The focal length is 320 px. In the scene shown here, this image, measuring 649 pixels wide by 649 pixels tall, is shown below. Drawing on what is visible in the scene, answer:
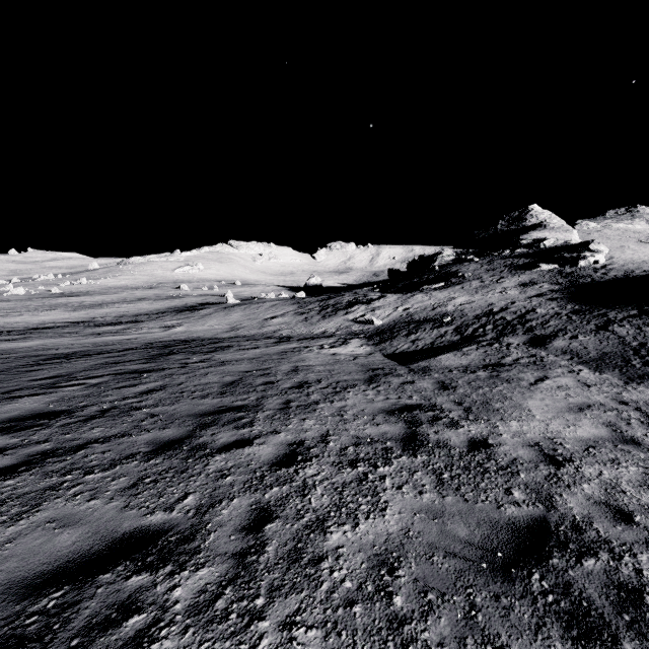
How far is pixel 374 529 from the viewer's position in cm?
348

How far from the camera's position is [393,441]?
565 cm

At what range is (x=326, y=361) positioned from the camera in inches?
521

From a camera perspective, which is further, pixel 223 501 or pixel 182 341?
pixel 182 341

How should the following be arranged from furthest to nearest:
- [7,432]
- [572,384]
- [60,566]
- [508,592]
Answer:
[572,384]
[7,432]
[60,566]
[508,592]

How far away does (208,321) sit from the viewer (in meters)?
27.9

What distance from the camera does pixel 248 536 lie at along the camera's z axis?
3340 millimetres

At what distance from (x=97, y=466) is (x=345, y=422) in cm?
413

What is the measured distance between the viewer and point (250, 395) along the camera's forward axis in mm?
8297

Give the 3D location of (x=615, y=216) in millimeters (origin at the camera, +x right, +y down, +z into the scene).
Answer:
(56433, -20978, 63031)

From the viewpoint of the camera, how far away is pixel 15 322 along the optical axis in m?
30.4

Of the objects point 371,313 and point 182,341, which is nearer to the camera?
point 182,341

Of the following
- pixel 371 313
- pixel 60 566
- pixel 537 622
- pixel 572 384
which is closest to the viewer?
pixel 537 622

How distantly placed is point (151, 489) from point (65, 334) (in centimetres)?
2676

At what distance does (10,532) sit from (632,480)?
772cm

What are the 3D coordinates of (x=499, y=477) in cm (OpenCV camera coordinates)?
(246, 215, 457)

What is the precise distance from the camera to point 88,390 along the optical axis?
9.02 meters

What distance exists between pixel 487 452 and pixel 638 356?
10537mm

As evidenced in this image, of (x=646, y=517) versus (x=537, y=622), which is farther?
(x=646, y=517)

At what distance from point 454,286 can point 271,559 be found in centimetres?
3395

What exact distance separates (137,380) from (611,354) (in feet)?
54.6

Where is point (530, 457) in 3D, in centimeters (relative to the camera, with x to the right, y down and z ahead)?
(327, 211, 514)

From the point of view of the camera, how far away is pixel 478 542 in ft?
10.9
